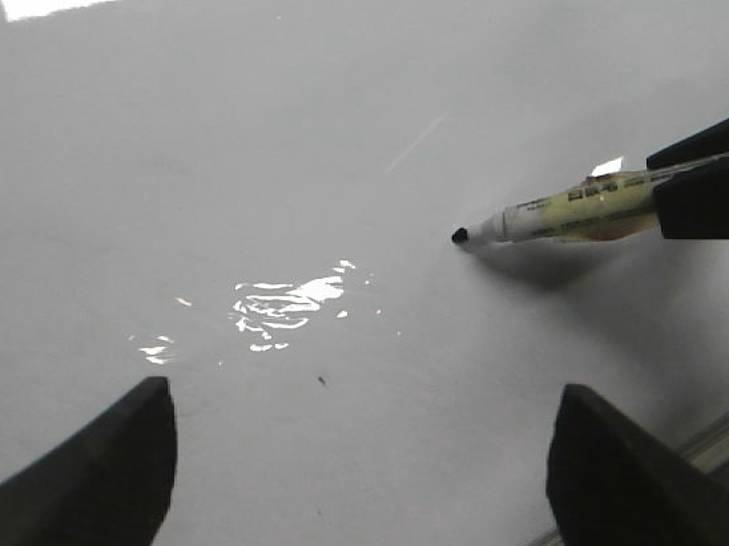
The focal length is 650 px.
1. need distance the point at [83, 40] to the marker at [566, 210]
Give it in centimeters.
The distance is about 17.7 cm.
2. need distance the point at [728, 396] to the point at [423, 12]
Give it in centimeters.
The distance is about 22.9 cm.
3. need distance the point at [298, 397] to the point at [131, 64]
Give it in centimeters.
The distance is about 13.0 cm.
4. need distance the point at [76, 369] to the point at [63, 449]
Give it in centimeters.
The distance is about 13.6 cm.
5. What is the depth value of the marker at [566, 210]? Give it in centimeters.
I'd estimate 23.7 cm.
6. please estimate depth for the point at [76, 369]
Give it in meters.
Depth: 0.213 m.
